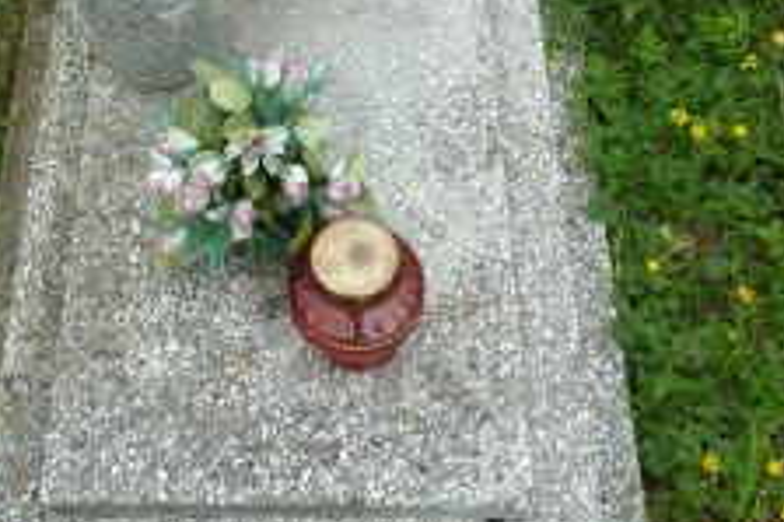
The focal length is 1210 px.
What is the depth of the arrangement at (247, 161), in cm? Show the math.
Opposite edges: (146, 187), (368, 187)
Physical size ≈ 20.4 cm
Size in pixels = 368 - 146 = 222 px
Depth = focal length · physical size / size in pixels = 1210 · 20.4 / 222 = 111.2 cm
